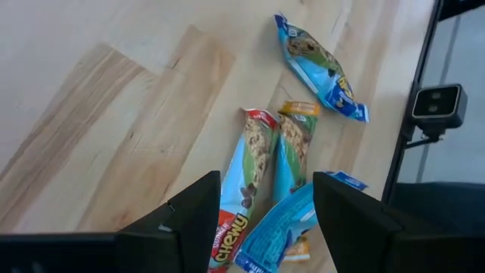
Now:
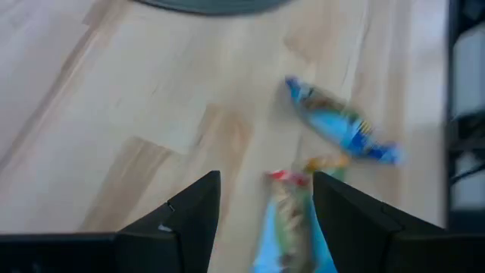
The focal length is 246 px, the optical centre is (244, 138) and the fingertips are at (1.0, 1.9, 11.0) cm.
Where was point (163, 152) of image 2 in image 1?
[133, 68]
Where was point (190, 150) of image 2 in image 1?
[164, 71]
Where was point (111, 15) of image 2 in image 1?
out of view
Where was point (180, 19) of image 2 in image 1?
out of view
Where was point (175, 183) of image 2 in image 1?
[145, 102]
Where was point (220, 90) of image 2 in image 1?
[205, 12]
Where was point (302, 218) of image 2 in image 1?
[269, 157]
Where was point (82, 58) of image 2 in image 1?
out of view
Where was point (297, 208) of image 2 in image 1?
[265, 147]
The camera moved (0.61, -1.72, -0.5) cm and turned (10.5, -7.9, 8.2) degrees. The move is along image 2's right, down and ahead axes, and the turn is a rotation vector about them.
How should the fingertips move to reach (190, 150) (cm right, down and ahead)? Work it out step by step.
In image 1: (164, 71)
Lens distortion: small
Corrected for the turn = (164, 71) rotated by (-10.5, 7.9, -8.2) degrees = (197, 128)
Shift in y = 128 - 150 = -22 px
Pixels from centre = 128 - 138 = -10 px
Depth = (focal length * move down - pixels from centre * move ahead) / shift = (246 * (-1.72) - (-10) * (-0.5)) / (-22) = (-423.12 - 5) / (-22) = -428.12 / (-22) = 19.5 cm
Right of the camera = (x - centre x) * depth / focal length = (190 - 244) * 19.5 / 246 = -4.3 cm
Down from the camera = (y - centre y) * depth / focal length = (150 - 138) * 19.5 / 246 = 1.0 cm
From the fingertips = (right, down, depth) - fingertips = (-4.3, 1.0, 19.5) - (1.0, 1.9, 11.0) = (-5.3, -0.9, 8.5) cm
Would the fingertips close on that exact spot? no
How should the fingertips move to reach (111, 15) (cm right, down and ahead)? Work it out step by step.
In image 1: out of view, so can't triangulate
Estimated depth: about 19.0 cm
Right of the camera: about -10.4 cm
Down from the camera: about -9.6 cm
From the fingertips = (right, down, depth) - fingertips = (-10.4, -9.6, 19.0) - (1.0, 1.9, 11.0) = (-11.4, -11.5, 8.0) cm
Would the fingertips close on that exact spot? no
